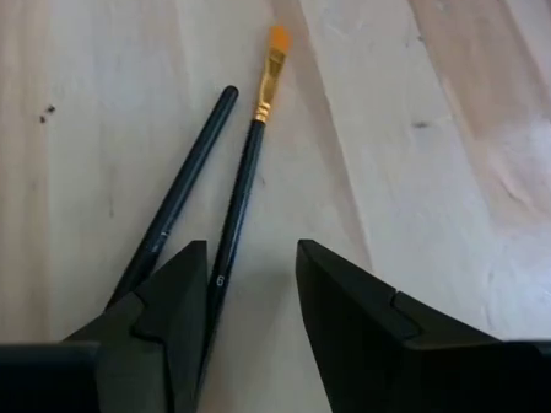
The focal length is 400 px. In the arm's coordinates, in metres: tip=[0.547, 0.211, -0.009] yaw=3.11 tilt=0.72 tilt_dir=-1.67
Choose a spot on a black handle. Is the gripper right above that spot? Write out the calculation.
Black handle: at (154, 250)
Going straight down, the gripper lands at: (259, 266)
Offset right in the picture ≈ -0.029 m
Offset up in the picture ≈ 0.004 m
Picture right, in the arm's axes = (cos(yaw), sin(yaw)) = (cos(3.11), sin(3.11)) = (-1.000, 0.032)
Picture up, in the arm's axes = (-sin(yaw), cos(yaw)) = (-0.032, -1.000)
Move = offset right * picture right + offset up * picture up = -0.029 * (-1.000, 0.032) + 0.004 * (-0.032, -1.000) = (0.029, -0.005) m
Goal = tip + move = (0.547, 0.211) + (0.029, -0.005) = (0.576, 0.206) m
Distance to move = sqrt(0.029^2 + (-0.005)^2) = 0.029 m
Lined up (within 0.02 m)? 0.029 >= 0.02, so no
